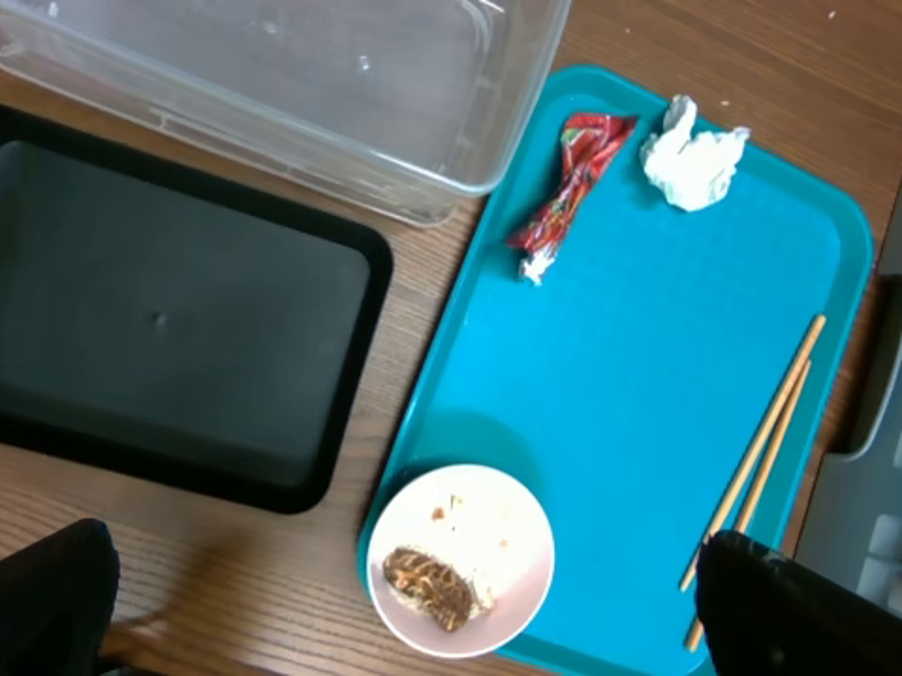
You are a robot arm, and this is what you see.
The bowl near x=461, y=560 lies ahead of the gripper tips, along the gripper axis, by 232 millimetres.
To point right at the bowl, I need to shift 35 millimetres right and 242 millimetres down.
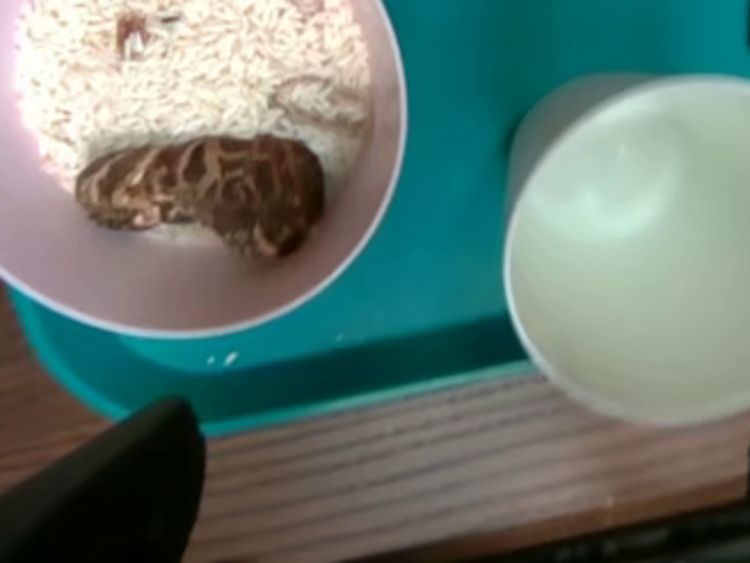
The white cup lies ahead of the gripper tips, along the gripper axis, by 102 millimetres.
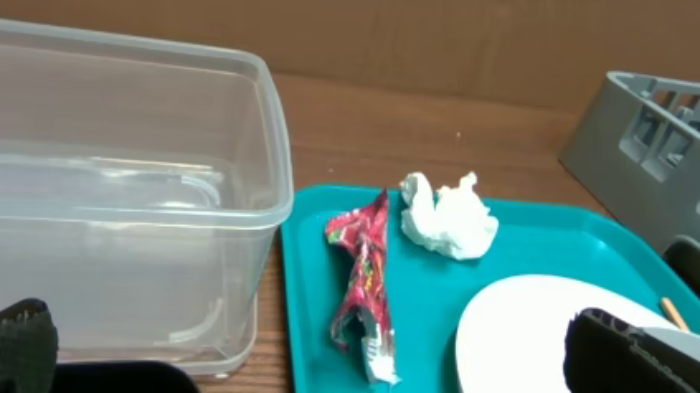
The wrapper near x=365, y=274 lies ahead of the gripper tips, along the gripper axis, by 163 millimetres.
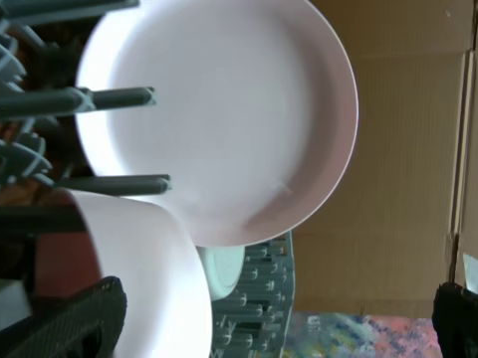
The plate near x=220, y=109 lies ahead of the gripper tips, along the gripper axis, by 158 millimetres.
